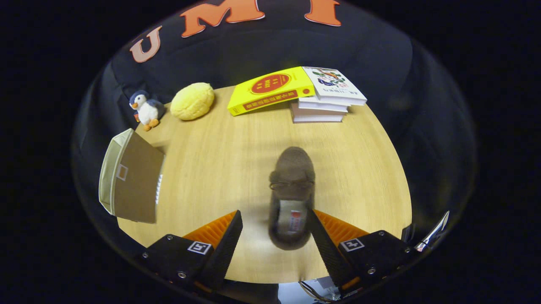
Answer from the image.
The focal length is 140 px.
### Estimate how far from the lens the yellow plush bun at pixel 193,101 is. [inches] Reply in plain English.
The yellow plush bun at pixel 193,101 has a depth from the camera of 14.6 inches.

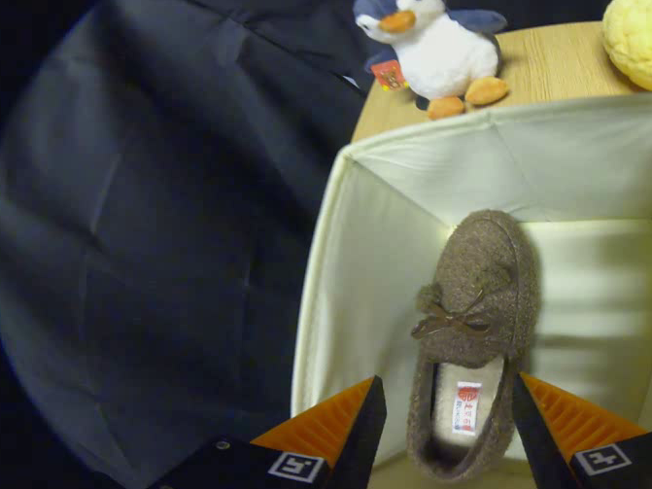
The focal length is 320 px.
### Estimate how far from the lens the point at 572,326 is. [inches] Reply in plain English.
The point at 572,326 has a depth from the camera of 7.3 inches.

